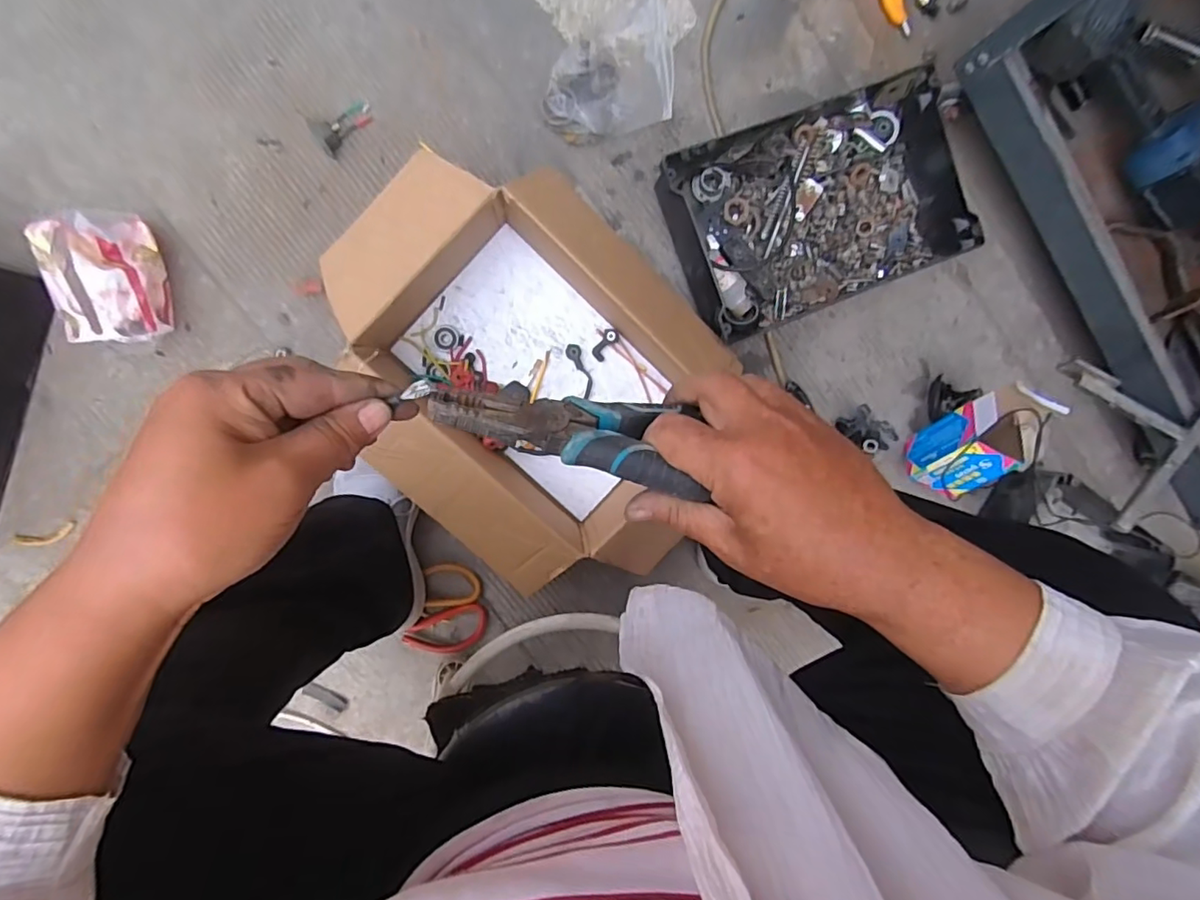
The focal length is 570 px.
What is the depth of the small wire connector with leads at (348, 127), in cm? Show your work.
Opposite edges: (324, 148), (369, 103)
Physical size ≈ 7.1 cm
Size in the image = sqrt((369 - 324)^2 + (148 - 103)^2) = 64 px
Distance from the camera = focal length * physical size / size in the image = 570 * 7.1 / 64 = 63.2 cm
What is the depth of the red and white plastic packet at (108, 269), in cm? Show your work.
Opposite edges: (41, 276), (169, 276)
Physical size ≈ 13.5 cm
Size in the image = 169 - 41 = 128 px
Distance from the camera = focal length * physical size / size in the image = 570 * 13.5 / 128 = 60.1 cm
